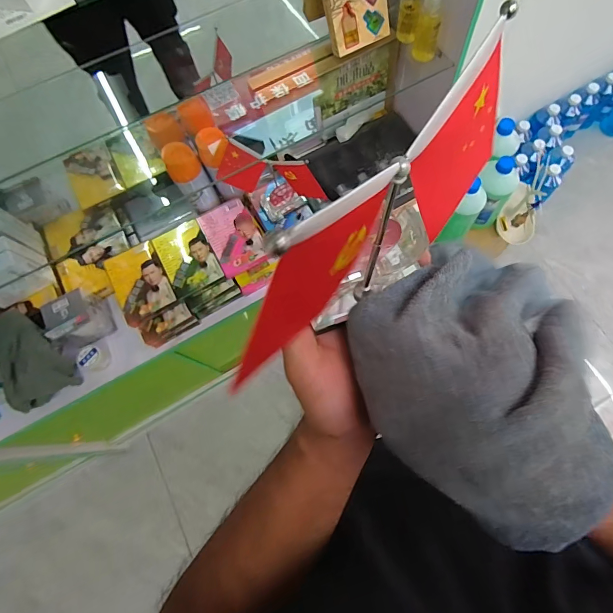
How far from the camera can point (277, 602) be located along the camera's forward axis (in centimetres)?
29.6

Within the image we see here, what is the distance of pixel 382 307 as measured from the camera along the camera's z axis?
24.7cm

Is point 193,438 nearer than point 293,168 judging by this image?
No

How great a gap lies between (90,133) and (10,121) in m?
0.35

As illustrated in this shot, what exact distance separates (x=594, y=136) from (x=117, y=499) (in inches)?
87.19

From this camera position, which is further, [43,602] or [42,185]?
[43,602]

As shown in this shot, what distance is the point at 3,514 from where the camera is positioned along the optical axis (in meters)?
1.35

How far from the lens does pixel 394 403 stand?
23.1 centimetres

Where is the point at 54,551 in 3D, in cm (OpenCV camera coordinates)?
(-78.2, 76.3, 134.6)

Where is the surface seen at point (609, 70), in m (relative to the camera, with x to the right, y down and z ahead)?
(1.166, -0.903, 1.338)

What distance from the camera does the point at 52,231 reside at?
92.5 cm

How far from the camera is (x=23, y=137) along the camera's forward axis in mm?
1918

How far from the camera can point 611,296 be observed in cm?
132.6

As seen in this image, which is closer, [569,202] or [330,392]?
[330,392]

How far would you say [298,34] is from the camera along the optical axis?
2074 millimetres

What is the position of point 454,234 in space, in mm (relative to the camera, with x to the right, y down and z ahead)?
(434, -210, 1082)

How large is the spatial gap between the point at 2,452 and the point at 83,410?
0.562ft

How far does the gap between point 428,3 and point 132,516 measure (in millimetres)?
1489

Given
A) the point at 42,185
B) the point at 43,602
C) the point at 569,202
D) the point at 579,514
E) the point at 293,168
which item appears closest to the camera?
the point at 579,514

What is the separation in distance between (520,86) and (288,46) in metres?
1.33

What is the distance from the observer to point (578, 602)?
0.23 m

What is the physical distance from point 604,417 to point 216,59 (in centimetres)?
158.7

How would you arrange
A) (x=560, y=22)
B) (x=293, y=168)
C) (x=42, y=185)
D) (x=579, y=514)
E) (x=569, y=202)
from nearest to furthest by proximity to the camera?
(x=579, y=514)
(x=293, y=168)
(x=42, y=185)
(x=560, y=22)
(x=569, y=202)
